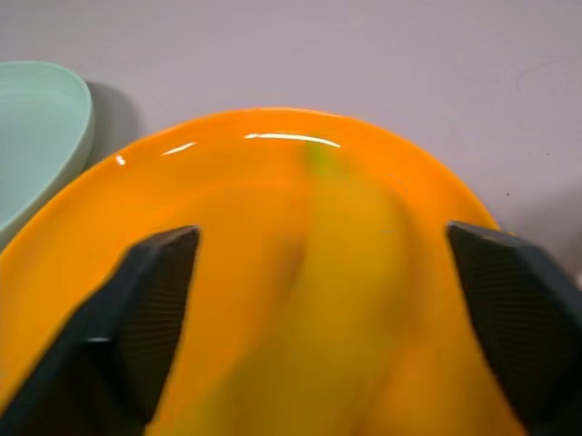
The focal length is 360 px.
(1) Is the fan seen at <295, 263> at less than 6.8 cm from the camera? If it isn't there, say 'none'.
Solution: none
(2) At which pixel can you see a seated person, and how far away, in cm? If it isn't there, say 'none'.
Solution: none
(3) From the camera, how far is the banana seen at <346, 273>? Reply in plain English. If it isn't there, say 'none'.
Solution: It's about 13.9 cm away.
